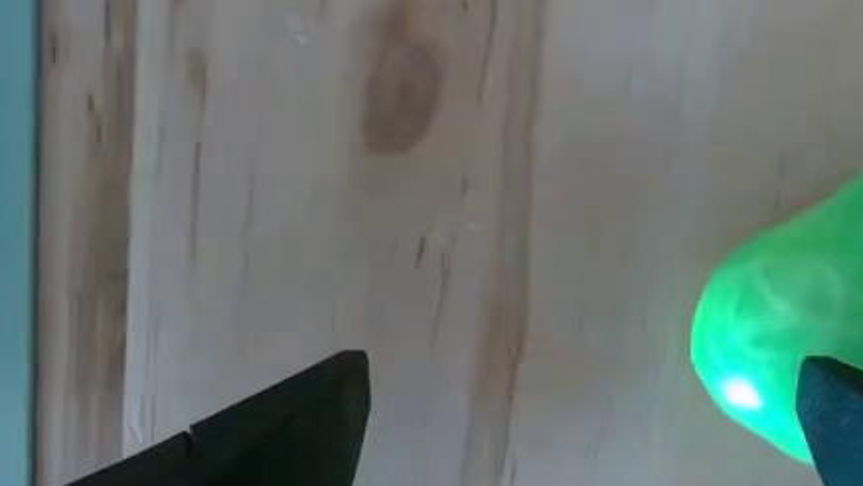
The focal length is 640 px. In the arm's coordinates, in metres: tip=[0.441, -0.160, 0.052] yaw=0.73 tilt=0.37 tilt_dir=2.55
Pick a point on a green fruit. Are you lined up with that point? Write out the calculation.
Green fruit: pixel (842, 309)
Spot straight below the gripper: (586, 370)
Offset right in the picture ~ 0.045 m
Offset up in the picture ~ 0.015 m
Picture right, in the arm's axes = (cos(yaw), sin(yaw)) = (cos(0.73), sin(0.73)) = (0.745, 0.667)
Picture up, in the arm's axes = (-sin(yaw), cos(yaw)) = (-0.667, 0.745)
Move = offset right * picture right + offset up * picture up = 0.045 * (0.745, 0.667) + 0.015 * (-0.667, 0.745) = (0.024, 0.041) m
Target = tip + move = (0.441, -0.160) + (0.024, 0.041) = (0.465, -0.119) m
Length of the move = sqrt(0.024**2 + 0.041**2) = 0.048 m
Lined up (within 0.02 m)? 0.048 >= 0.02, so no
